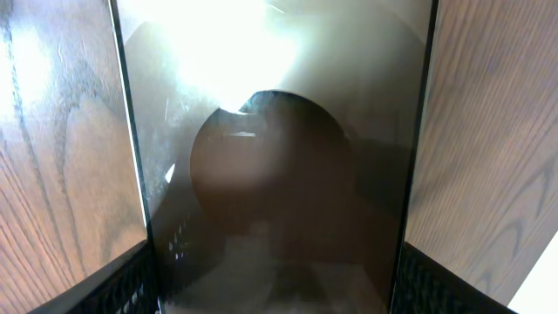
[request] Please tell me the depth of pixel 215,102 as seen from the camera.
[reply] 3.2 in
[request] Would you say pixel 446,294 is behind pixel 83,222, depth-wise, from the camera's view? (Y/N)
[reply] N
[request] Depth to pixel 530,274, please.
[reply] 18.9 in
[request] Please report the distance between the lens and pixel 447,79.
[reply] 9.6 in
